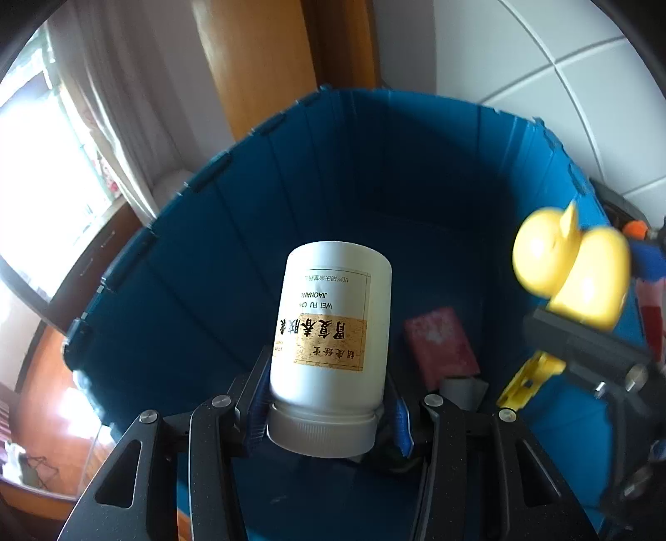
Question: Check whether the distance from the camera to pixel column 481, row 436 exceeds 4.2 cm.
Answer: Yes.

Question: From the viewpoint of this shot, is pixel column 478, row 136 under 20 cm away?
Answer: No.

Question: What distance is there between pixel column 216, row 262 and pixel column 169, row 300?
Answer: 6.5 cm.

